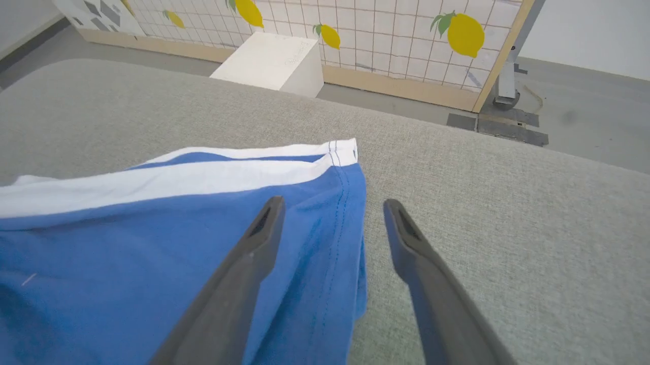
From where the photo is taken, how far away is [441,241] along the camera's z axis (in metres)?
0.158

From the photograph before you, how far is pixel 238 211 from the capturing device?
6.45 inches

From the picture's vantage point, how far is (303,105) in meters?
0.257

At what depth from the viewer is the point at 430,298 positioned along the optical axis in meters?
0.067

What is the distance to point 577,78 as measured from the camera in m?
0.670

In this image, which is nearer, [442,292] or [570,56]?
[442,292]

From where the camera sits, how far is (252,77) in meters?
0.656

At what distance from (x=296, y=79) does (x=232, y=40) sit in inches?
14.12

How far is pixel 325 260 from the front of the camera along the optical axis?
142 mm

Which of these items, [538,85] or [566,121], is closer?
[566,121]

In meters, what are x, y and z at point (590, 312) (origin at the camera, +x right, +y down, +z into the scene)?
(0.144, 0.071, 0.128)

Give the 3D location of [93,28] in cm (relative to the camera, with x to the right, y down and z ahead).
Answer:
(-108.1, -71.8, 111.4)

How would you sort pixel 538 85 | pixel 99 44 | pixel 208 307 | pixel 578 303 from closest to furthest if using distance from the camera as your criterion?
pixel 208 307 < pixel 578 303 < pixel 538 85 < pixel 99 44

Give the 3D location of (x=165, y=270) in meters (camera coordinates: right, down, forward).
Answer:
(-0.093, 0.052, 0.145)

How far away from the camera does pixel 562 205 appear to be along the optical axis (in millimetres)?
166

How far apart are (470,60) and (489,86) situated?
89mm

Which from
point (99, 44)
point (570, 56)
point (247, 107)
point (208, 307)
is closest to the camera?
point (208, 307)

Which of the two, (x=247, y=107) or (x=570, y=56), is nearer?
(x=247, y=107)

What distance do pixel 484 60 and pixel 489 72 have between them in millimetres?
36

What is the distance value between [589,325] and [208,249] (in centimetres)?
21.4

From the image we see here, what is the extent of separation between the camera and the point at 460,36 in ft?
1.817

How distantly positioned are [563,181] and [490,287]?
0.355ft

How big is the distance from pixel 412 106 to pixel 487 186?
0.617 meters
